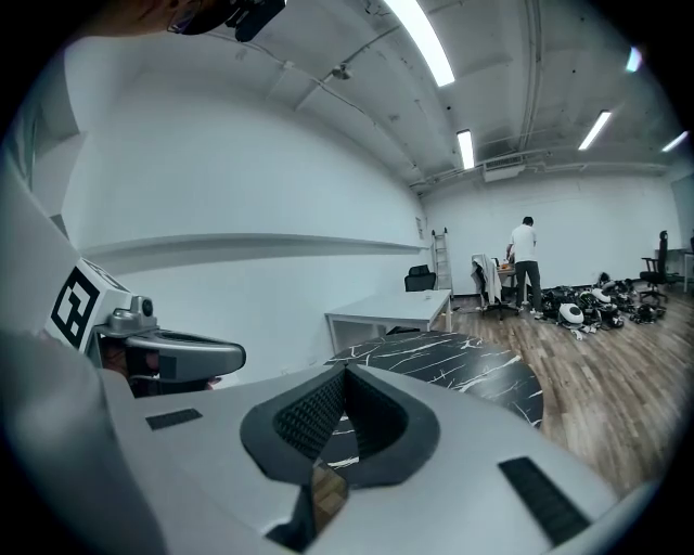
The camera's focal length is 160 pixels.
What depth does the camera see the table at x=466, y=362 at?
Answer: 0.49 meters
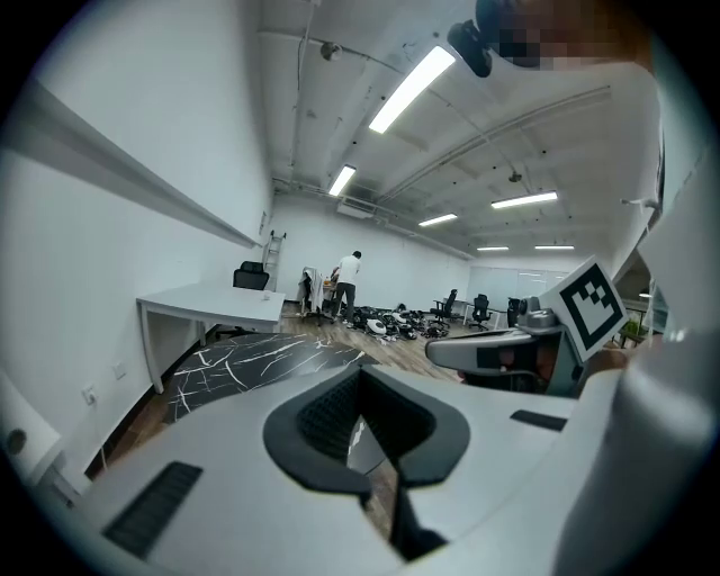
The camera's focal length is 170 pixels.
What depth does the camera see the table at x=248, y=359 at?
Answer: 0.56 meters
